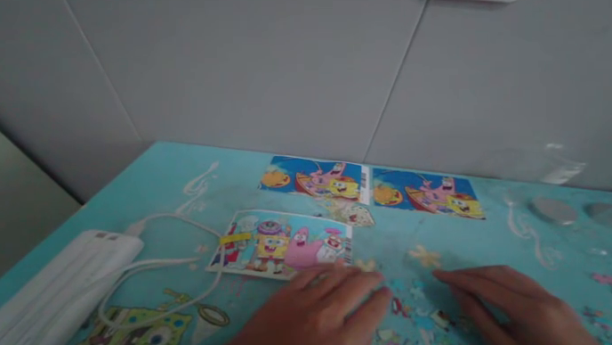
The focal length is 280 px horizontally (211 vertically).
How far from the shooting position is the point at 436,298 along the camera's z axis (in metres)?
0.296

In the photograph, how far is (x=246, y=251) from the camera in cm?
30.9

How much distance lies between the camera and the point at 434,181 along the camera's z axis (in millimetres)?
445

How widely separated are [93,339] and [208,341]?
0.102 m

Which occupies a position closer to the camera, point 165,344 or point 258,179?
point 165,344

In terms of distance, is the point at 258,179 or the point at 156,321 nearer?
the point at 156,321

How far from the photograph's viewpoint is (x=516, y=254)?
1.147 feet

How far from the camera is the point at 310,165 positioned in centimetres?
45.4

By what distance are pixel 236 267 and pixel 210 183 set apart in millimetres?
173

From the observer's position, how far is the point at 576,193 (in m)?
0.443

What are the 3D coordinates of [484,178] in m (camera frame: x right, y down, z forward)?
(0.288, 0.011, 0.456)

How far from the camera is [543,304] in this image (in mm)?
216

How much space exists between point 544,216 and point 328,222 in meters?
0.312

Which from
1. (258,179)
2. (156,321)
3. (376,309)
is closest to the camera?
(376,309)

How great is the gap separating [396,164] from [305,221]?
0.694ft

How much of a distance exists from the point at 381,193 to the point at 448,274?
0.168 m

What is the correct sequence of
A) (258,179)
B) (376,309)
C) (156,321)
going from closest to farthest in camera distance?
(376,309) < (156,321) < (258,179)

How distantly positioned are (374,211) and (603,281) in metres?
0.270

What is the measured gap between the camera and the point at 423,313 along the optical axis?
0.928ft

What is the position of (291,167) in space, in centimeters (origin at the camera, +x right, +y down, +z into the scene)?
(-2.4, -1.2, 45.0)

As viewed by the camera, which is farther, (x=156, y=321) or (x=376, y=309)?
(x=156, y=321)

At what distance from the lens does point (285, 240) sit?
1.055 ft

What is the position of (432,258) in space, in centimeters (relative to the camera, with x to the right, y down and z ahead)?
(14.9, 13.4, 33.4)
